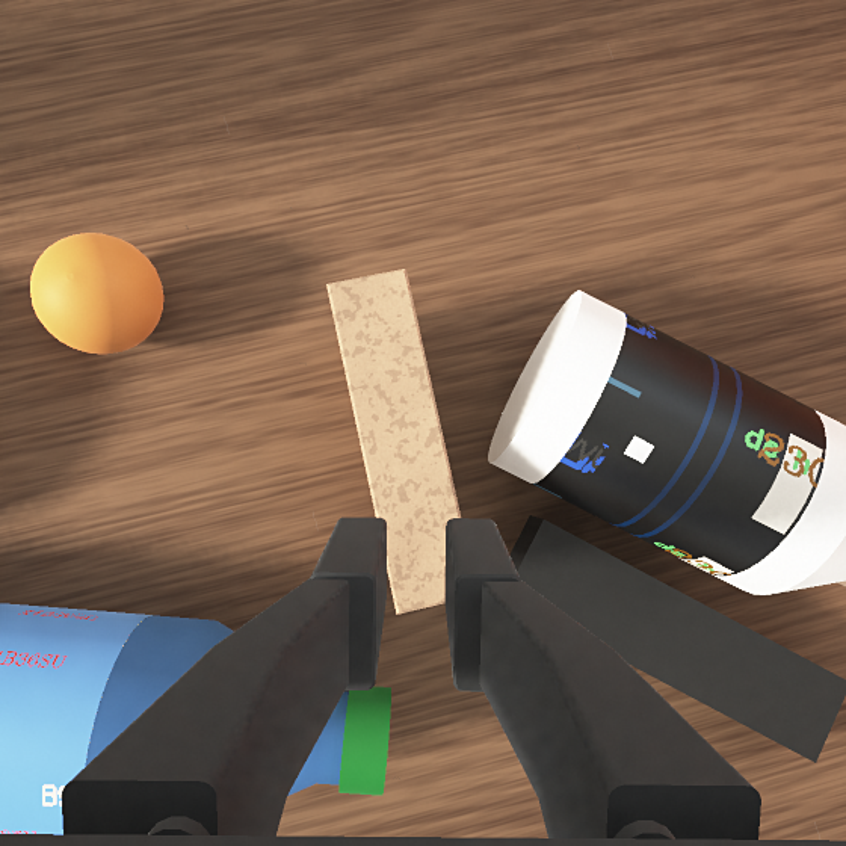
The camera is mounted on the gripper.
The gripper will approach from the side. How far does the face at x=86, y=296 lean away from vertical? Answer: About 68 deg
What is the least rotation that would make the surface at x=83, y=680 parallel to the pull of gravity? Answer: About 52 deg
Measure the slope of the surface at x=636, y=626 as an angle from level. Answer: About 0 deg
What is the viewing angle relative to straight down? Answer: About 5 deg
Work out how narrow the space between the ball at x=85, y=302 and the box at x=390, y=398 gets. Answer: About 6 cm
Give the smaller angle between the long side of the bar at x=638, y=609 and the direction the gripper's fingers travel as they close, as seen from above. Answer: About 27 deg
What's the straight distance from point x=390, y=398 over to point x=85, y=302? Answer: About 10 cm
